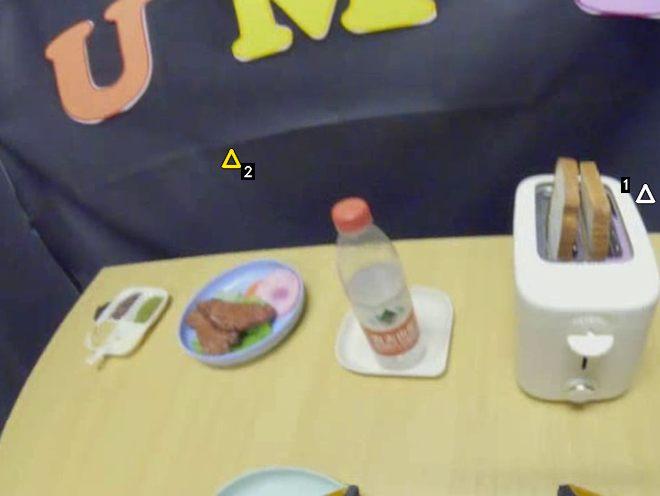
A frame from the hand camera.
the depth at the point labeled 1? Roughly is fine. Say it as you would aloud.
fifty-eight centimetres

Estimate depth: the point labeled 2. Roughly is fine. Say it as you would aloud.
seventy-seven centimetres

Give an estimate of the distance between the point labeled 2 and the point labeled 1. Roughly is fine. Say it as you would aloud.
seventy-three centimetres

